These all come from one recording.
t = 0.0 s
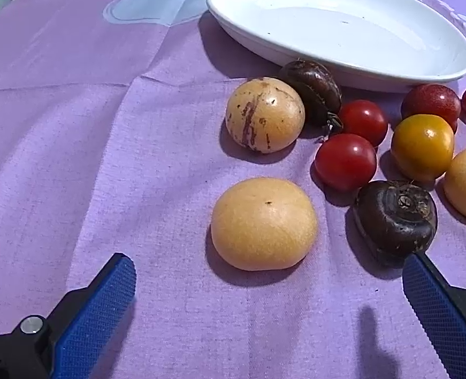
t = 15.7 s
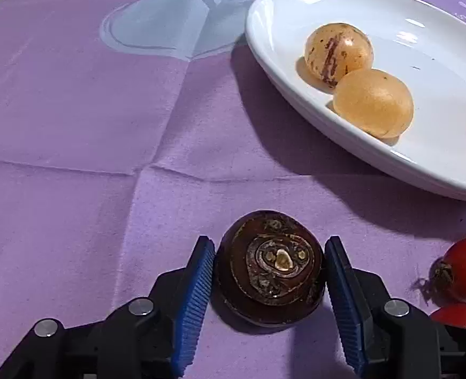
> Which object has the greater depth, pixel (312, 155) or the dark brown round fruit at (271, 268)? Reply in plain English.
Pixel (312, 155), by depth.
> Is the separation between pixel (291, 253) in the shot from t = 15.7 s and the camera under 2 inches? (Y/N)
N
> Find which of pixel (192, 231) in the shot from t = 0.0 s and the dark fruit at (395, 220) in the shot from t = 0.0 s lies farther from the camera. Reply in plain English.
I'd go with pixel (192, 231) in the shot from t = 0.0 s.
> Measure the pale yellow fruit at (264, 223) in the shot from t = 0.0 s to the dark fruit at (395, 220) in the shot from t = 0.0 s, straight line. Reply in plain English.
Around 2.3 inches.
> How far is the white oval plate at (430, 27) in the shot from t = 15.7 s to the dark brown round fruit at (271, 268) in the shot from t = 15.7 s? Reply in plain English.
Around 11.5 inches.
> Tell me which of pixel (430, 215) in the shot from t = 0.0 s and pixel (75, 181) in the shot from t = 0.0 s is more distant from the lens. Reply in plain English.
Pixel (75, 181) in the shot from t = 0.0 s lies farther out.
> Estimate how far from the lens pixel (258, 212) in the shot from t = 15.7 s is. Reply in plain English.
The camera is 4.8 inches from pixel (258, 212) in the shot from t = 15.7 s.
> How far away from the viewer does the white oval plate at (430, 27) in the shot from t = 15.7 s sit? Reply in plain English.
Its depth is about 9.8 inches.
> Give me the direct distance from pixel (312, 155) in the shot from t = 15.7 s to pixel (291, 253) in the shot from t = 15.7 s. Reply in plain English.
Around 2.9 inches, point to point.
